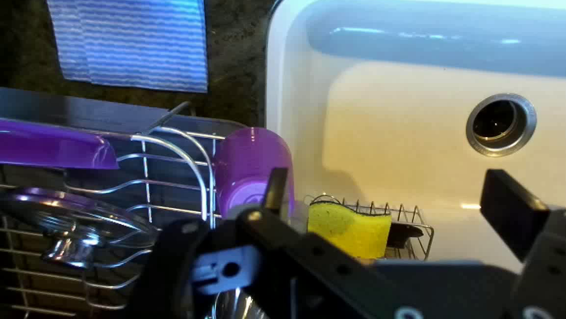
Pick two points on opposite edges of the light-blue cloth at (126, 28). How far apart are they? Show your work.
Actual size ~ 16.1 cm
Opposite edges: (54, 28), (205, 28)
Size in pixels = 205 - 54 = 151 px
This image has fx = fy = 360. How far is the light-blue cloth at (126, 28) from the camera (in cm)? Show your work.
Distance = focal length * actual size / size in pixels = 360 * 16.1 / 151 = 38.4 cm
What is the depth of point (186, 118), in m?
0.356
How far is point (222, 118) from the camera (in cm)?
40.3
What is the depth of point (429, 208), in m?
0.682
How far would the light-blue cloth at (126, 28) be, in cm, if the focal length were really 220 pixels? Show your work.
Distance = focal length * actual size / size in pixels = 220 * 16.1 / 151 = 23.5 cm
